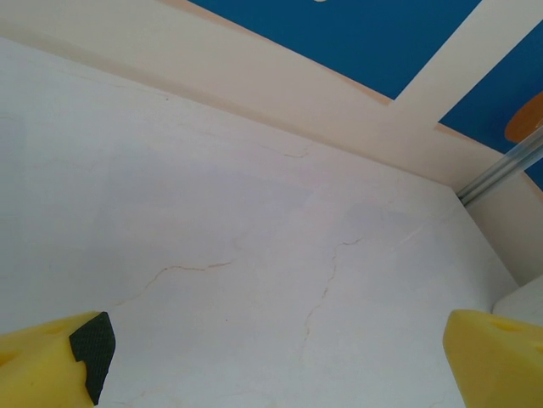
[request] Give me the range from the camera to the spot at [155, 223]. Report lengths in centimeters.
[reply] Approx. 33.5 centimeters
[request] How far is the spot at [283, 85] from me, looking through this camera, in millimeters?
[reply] Approx. 528 millimeters
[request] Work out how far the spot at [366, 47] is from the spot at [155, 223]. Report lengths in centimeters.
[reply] Approx. 40.1 centimeters
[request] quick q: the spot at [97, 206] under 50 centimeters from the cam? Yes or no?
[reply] Yes
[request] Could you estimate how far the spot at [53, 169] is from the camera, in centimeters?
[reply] Approx. 31.6 centimeters
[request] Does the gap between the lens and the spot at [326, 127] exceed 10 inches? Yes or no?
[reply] Yes
